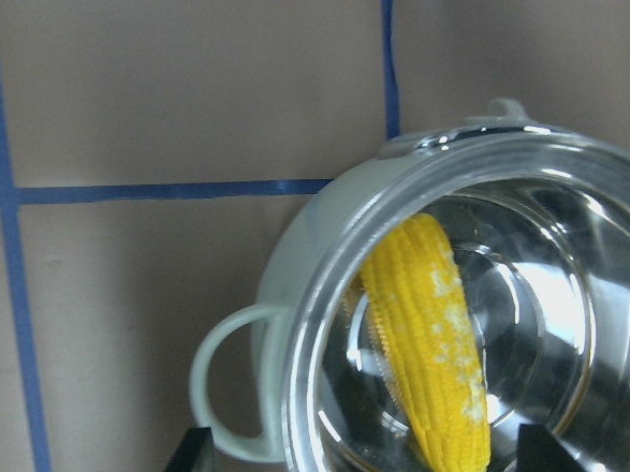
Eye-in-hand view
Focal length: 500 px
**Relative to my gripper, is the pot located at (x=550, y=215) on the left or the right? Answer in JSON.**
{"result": "right"}

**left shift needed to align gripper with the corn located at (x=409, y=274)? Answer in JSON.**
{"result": false}

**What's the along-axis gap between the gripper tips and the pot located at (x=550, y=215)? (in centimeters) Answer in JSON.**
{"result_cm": 16.4}

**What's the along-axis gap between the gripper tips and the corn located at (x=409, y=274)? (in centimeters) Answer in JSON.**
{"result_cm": 11.4}

